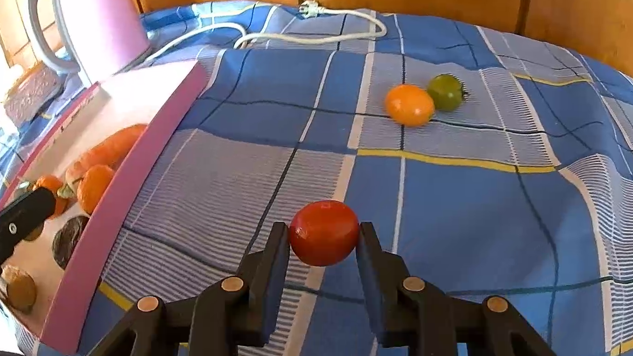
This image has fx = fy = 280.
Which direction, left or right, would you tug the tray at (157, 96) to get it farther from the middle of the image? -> left
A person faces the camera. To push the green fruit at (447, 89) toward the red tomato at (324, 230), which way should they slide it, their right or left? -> right
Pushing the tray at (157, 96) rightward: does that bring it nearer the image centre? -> yes
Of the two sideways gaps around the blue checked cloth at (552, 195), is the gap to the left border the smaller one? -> no
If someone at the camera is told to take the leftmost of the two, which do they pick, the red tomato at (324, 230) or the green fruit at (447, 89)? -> the red tomato
